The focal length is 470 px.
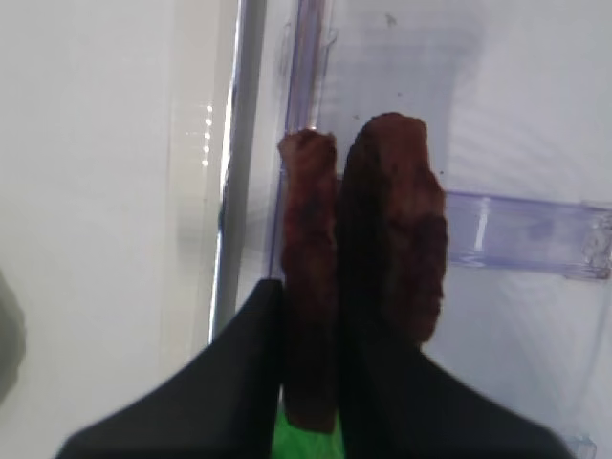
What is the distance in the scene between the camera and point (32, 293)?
0.667 feet

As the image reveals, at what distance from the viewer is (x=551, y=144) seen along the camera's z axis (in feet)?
0.69

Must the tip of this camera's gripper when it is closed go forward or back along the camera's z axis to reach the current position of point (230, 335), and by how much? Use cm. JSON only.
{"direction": "back", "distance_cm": 3.4}

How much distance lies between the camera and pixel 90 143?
0.19 m

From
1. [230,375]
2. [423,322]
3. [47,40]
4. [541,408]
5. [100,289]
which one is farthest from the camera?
[541,408]

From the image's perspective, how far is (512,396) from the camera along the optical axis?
0.785 feet

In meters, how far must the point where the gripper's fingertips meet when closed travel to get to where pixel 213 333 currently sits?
0.10

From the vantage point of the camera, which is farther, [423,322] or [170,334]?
[170,334]

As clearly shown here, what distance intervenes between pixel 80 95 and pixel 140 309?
94mm

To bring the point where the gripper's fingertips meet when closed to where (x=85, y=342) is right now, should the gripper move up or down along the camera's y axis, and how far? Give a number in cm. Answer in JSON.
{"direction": "down", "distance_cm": 3.2}

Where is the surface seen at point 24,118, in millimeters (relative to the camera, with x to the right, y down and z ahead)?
(-113, -38, 187)

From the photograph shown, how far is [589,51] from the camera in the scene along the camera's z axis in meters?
0.20

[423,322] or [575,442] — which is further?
[575,442]

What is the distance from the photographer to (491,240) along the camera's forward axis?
0.22 meters

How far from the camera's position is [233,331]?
0.09m

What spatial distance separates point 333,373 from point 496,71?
0.506 ft

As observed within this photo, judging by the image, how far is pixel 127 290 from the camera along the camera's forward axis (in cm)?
20.6

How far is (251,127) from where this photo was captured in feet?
0.65

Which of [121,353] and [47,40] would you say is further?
[121,353]

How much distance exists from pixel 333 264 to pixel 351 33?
0.12m

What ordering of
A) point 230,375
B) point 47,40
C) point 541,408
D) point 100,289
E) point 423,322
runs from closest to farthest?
1. point 230,375
2. point 423,322
3. point 47,40
4. point 100,289
5. point 541,408

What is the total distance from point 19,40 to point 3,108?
27 millimetres

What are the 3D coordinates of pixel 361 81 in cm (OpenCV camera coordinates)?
(2.2, -5.6, 19.7)

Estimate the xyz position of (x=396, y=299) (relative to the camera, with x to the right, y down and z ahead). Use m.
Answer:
(0.022, 0.021, 0.116)

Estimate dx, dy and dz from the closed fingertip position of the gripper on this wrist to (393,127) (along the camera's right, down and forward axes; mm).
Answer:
(26, -51, 17)

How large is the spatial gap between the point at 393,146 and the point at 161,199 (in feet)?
0.36

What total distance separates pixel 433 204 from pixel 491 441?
0.227 feet
